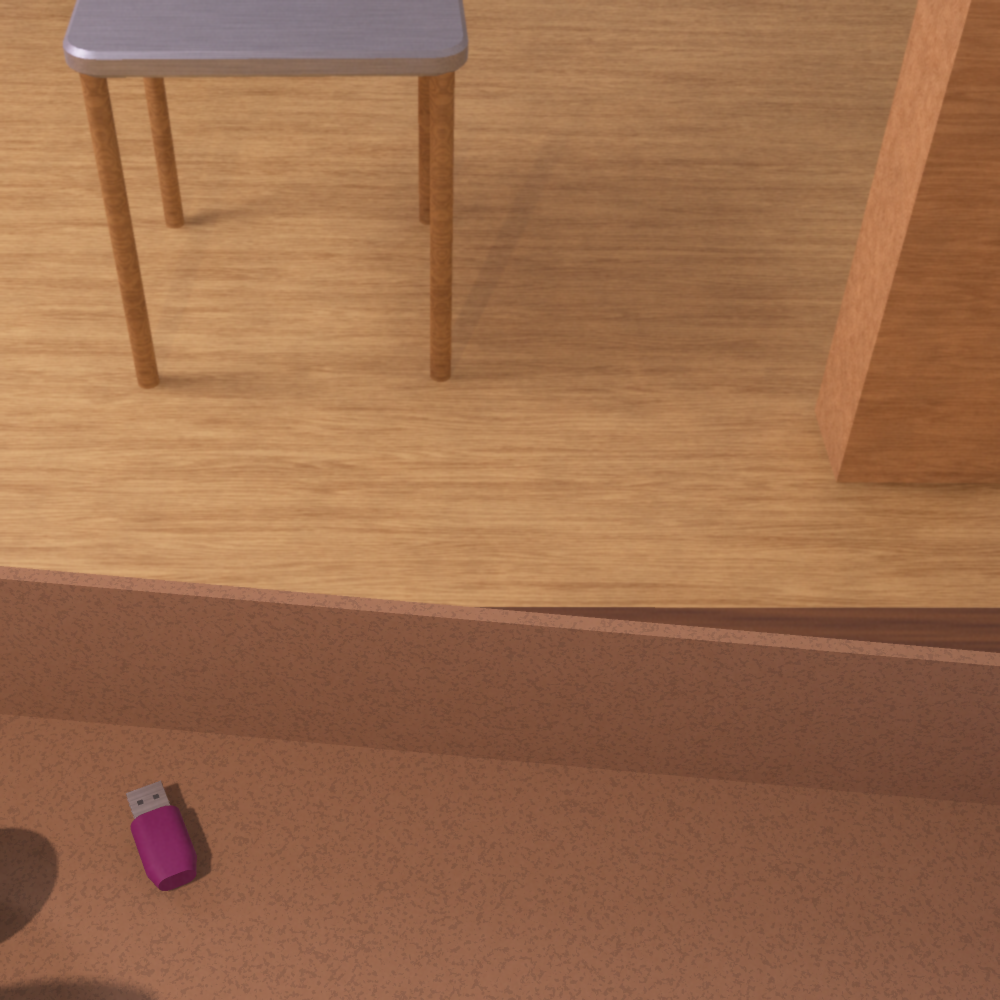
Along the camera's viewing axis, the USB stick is 43.6 cm out.
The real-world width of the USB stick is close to 1.6 cm.
